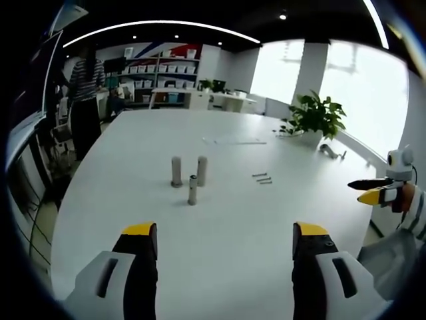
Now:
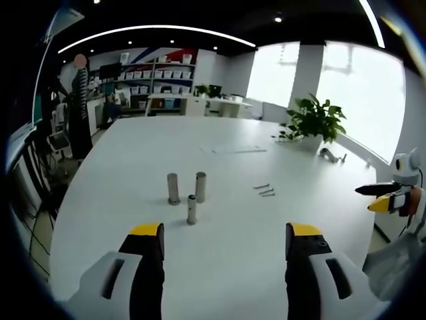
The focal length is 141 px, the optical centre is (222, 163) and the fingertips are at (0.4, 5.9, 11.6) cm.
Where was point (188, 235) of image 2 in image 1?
[188, 216]
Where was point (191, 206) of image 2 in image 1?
[193, 187]
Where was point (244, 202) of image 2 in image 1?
[243, 188]
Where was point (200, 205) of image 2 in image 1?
[200, 188]
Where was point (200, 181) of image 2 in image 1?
[202, 164]
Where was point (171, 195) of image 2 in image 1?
[174, 177]
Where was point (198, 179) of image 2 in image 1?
[199, 163]
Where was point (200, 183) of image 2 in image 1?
[202, 167]
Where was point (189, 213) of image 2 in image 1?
[190, 194]
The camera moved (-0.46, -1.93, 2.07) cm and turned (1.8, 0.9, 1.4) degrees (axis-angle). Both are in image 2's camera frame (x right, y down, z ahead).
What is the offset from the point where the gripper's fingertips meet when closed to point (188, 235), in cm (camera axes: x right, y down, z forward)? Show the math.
Same point in image 1: (188, 216)
Lens distortion: too large to triangulate
Depth ≈ 21.3 cm
Right of the camera ≈ -5.8 cm
Down from the camera ≈ 12.3 cm
Offset = (right, down, depth) − fingertips = (-5.8, 12.3, 21.3) − (0.4, 5.9, 11.6) = (-6.2, 6.4, 9.7) cm
Is that point where the fingertips would close? no
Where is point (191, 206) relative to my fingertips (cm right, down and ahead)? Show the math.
Same point in image 1: (193, 187)
Lens distortion: too large to triangulate
Depth ≈ 21.3 cm
Right of the camera ≈ -4.9 cm
Down from the camera ≈ 6.9 cm
Offset = (right, down, depth) − fingertips = (-4.9, 6.9, 21.3) − (0.4, 5.9, 11.6) = (-5.3, 1.0, 9.7) cm
Is that point where the fingertips would close? no
